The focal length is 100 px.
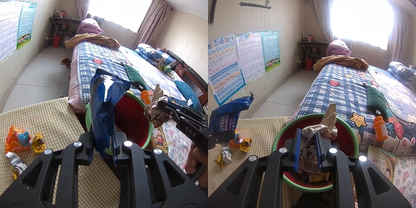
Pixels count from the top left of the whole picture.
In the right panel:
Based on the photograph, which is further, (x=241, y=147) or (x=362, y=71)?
(x=362, y=71)

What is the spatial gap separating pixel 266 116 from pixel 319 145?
114.9cm

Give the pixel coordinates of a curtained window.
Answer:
[361,22]

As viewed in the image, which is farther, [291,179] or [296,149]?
[291,179]

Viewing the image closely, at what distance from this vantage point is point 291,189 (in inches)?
8.93

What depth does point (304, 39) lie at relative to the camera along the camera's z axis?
2075 mm

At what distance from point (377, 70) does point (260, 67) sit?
1.750m

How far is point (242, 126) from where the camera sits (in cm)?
40.8

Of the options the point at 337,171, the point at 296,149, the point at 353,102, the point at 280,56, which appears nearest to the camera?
the point at 337,171

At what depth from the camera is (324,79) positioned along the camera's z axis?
75.2cm

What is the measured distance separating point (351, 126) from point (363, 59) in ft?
8.052

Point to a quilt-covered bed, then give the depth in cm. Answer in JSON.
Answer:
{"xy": [346, 89], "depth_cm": 65.7}

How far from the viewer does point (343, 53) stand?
5.451 feet

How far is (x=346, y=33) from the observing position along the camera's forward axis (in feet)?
6.011

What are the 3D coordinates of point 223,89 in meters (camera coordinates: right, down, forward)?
(-0.800, -0.144, 0.609)

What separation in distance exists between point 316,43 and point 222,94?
2190 mm

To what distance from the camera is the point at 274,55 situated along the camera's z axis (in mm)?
1289

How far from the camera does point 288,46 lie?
5.218 ft

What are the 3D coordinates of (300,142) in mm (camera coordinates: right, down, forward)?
(-12, 39, 94)
